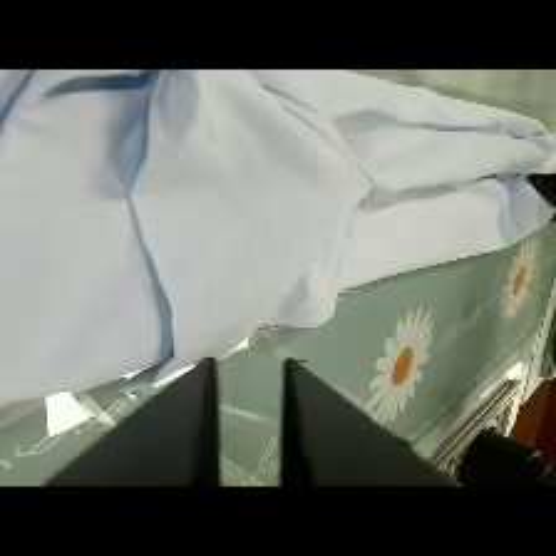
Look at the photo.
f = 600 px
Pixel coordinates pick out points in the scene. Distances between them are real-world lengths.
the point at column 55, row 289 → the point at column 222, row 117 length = 11.8 centimetres
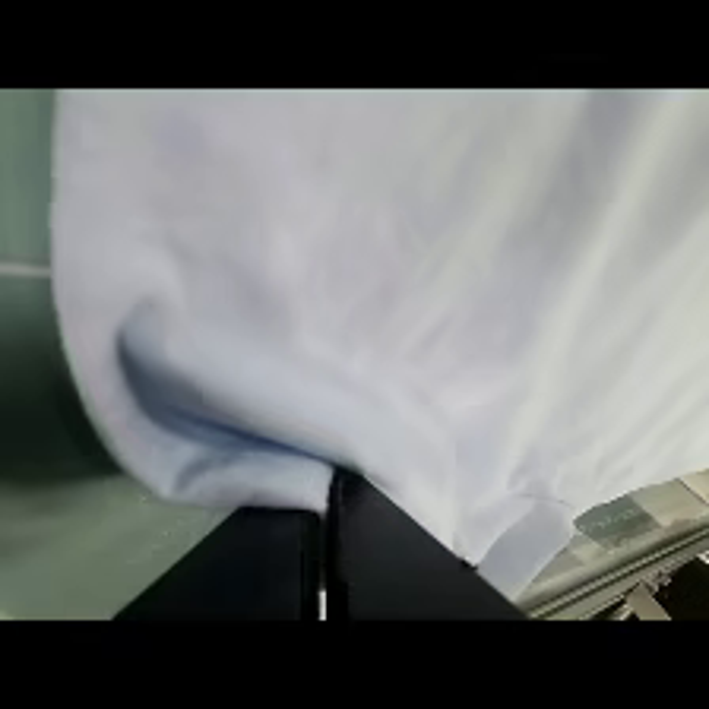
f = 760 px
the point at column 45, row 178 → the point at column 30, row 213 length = 0.5 centimetres
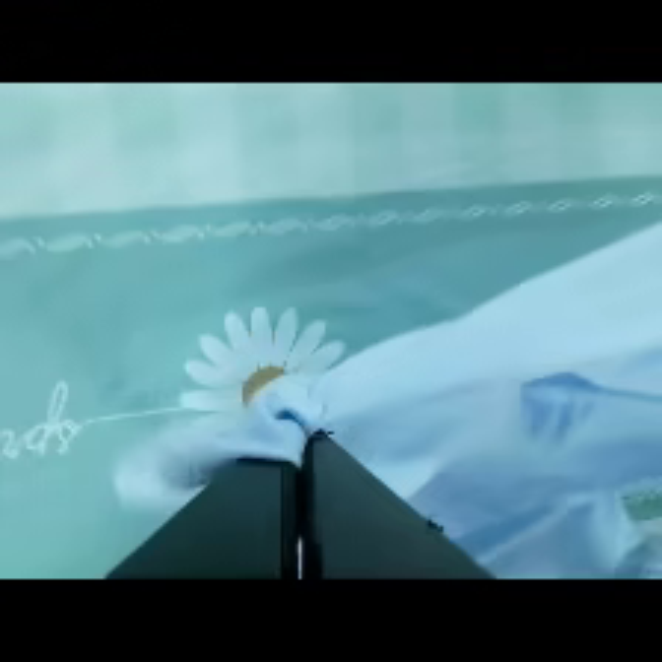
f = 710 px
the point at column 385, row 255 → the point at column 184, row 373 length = 15.6 centimetres
